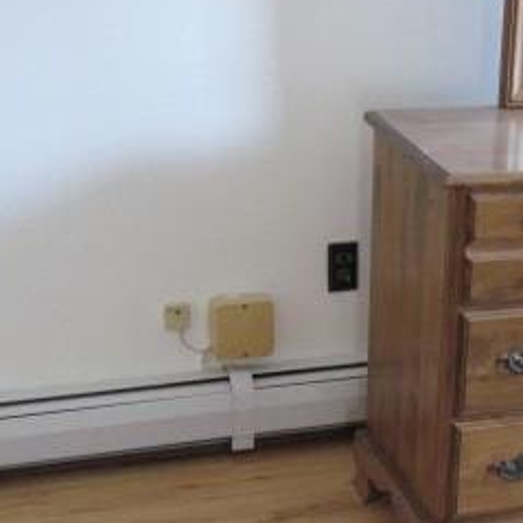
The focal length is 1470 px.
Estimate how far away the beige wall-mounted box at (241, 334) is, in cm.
306.6
